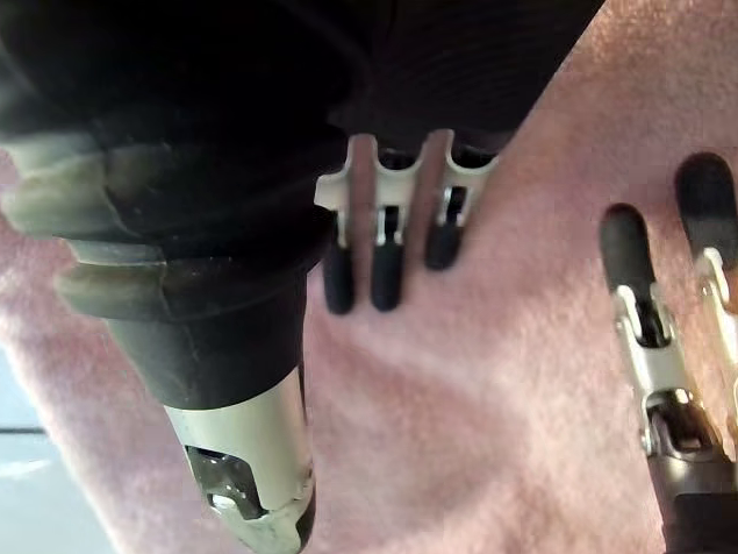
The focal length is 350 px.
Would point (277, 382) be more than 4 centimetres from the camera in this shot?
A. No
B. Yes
B
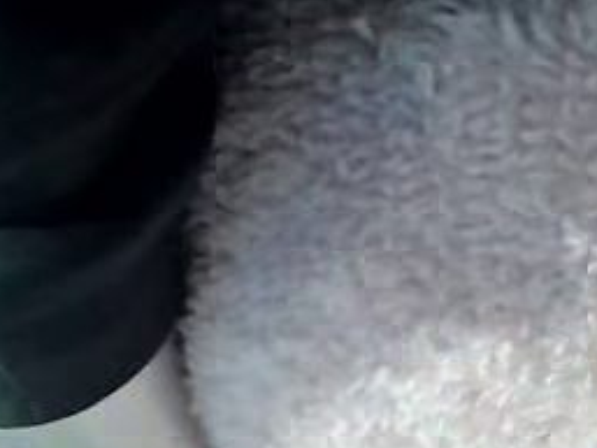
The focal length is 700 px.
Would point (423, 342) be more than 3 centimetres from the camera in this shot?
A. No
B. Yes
B
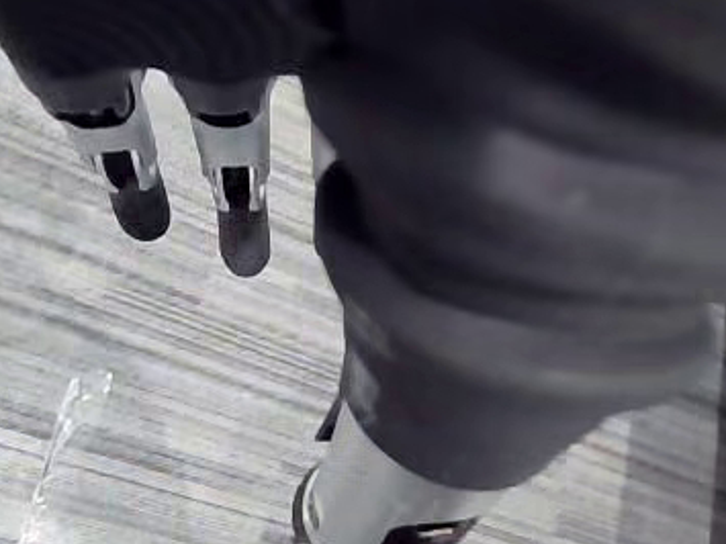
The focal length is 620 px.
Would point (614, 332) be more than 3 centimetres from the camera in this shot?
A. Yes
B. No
A
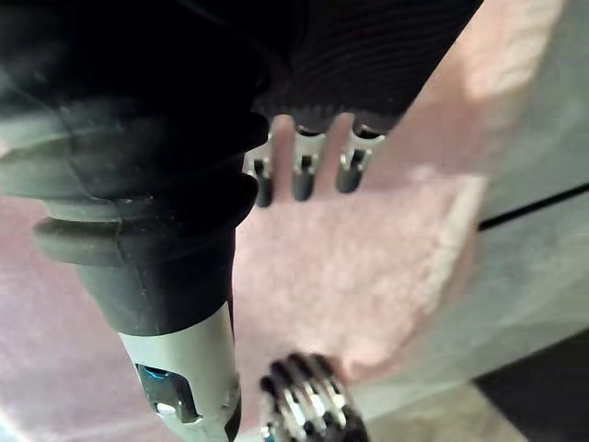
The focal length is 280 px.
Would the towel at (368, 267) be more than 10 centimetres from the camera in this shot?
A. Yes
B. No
A
